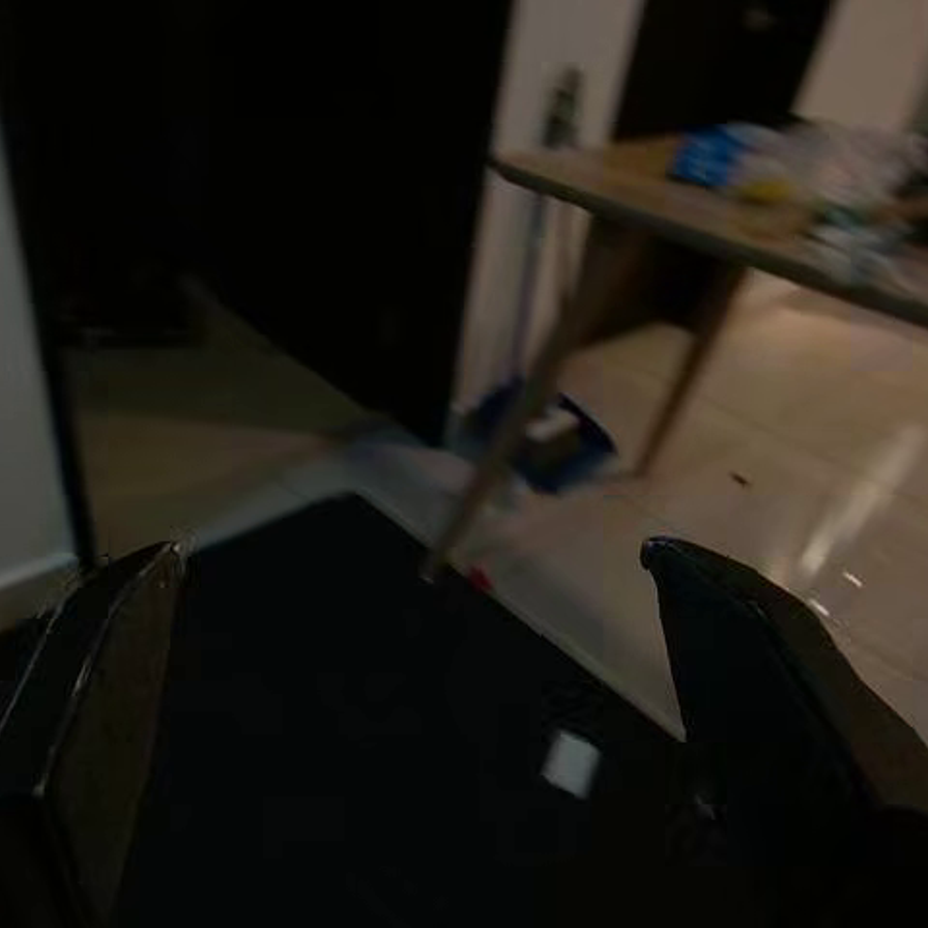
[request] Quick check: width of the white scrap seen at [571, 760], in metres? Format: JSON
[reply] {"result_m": 0.065}
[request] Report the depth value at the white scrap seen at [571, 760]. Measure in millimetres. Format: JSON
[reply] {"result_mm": 1051}
